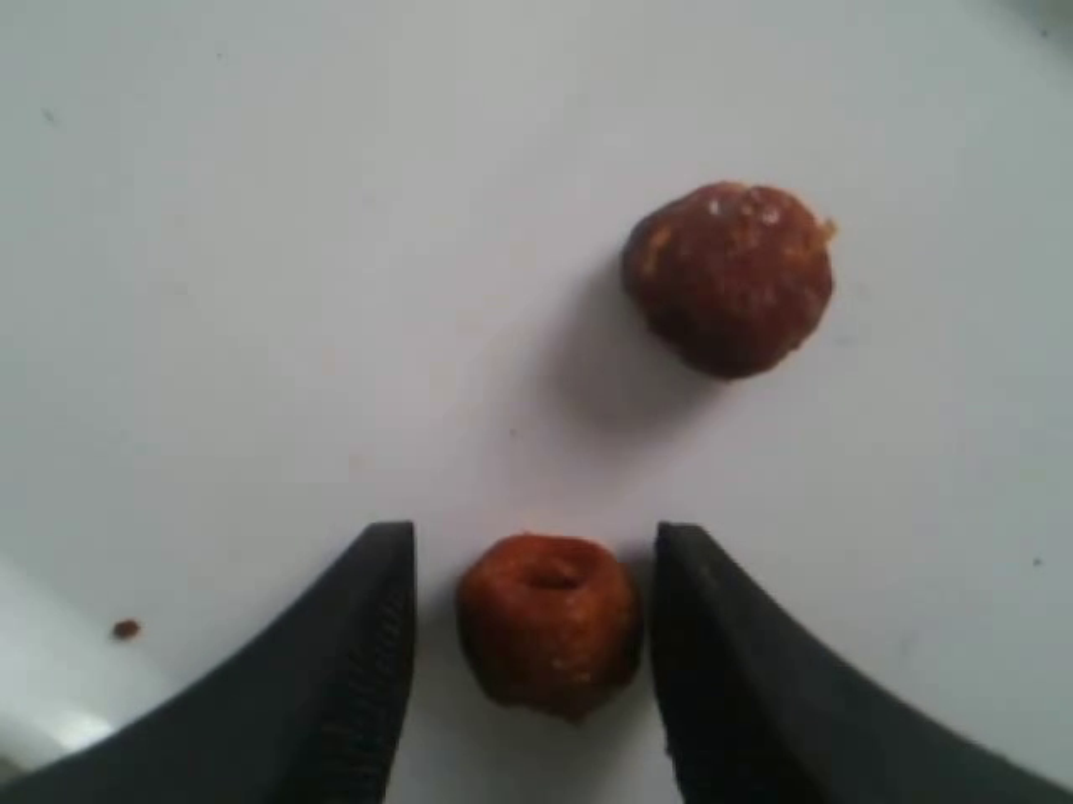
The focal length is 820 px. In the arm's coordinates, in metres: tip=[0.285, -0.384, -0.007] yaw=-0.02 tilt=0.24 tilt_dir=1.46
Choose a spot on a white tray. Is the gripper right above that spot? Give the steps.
White tray: at (253, 252)
Going straight down, the gripper lands at: (544, 583)
Offset right in the image ~ -0.044 m
Offset up in the image ~ 0.047 m
Image right, in the arm's axes = (cos(yaw), sin(yaw)) = (cos(-0.02), sin(-0.02)) = (1.000, -0.020)
Image up, in the arm's axes = (-sin(yaw), cos(yaw)) = (0.020, 1.000)
Move = offset right * image right + offset up * image up = -0.044 * (1.000, -0.020) + 0.047 * (0.020, 1.000) = (-0.043, 0.048) m
Target = tip + move = (0.285, -0.384) + (-0.043, 0.048) = (0.242, -0.336) m
Distance to move = sqrt((-0.043)**2 + 0.048**2) = 0.064 m
Lined up (within 0.02 m)? 0.064 >= 0.02, so no
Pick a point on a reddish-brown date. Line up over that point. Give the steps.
Reddish-brown date: at (552, 625)
Going straight down, the gripper lands at: (544, 583)
Offset right in the image ~ 0.001 m
Offset up in the image ~ -0.001 m
Image right, in the arm's axes = (cos(yaw), sin(yaw)) = (cos(-0.02), sin(-0.02)) = (1.000, -0.020)
Image up, in the arm's axes = (-sin(yaw), cos(yaw)) = (0.020, 1.000)
Move = offset right * image right + offset up * image up = 0.001 * (1.000, -0.020) + (-0.001) * (0.020, 1.000) = (0.001, -0.001) m
Target = tip + move = (0.285, -0.384) + (0.001, -0.001) = (0.286, -0.385) m
Distance to move = sqrt(0.001**2 + (-0.001)**2) = 0.001 m
Lined up before the move (within 0.02 m)? 0.001 < 0.02, so yes
